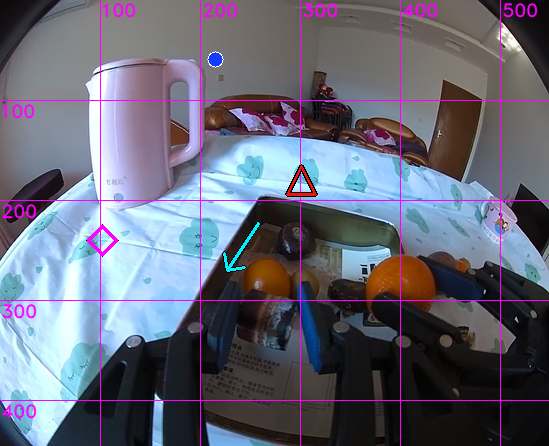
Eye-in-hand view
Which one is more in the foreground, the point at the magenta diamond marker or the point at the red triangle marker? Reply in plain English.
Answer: In the depth comparison of the point at the magenta diamond marker and the point at the red triangle marker, the closer one is the point at the magenta diamond marker.
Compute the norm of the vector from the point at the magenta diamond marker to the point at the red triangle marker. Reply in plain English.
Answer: From the point at the magenta diamond marker to the point at the red triangle marker it is 31.5 centimeters.
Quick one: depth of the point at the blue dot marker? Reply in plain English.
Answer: The distance from the camera to the point at the blue dot marker is 181.0 centimeters.
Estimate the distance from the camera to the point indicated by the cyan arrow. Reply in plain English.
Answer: In this image, the depth of the point indicated by the cyan arrow is roughly 16.4 centimeters.
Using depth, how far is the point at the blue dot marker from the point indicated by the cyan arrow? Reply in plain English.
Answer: Measured point to point, the point at the blue dot marker and the point indicated by the cyan arrow are 276.7 centimeters apart.
